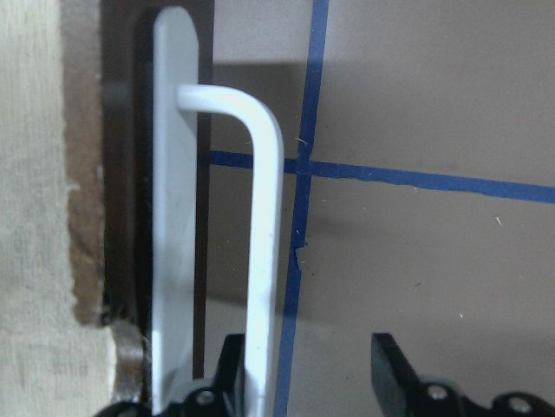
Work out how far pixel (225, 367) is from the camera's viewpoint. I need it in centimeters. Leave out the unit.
12.9
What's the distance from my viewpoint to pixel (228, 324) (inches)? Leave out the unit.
11.6
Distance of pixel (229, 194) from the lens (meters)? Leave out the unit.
0.279
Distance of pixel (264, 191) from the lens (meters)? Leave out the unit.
0.130
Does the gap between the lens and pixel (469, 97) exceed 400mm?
No.
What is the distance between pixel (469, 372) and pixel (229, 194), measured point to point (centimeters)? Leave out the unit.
20.0
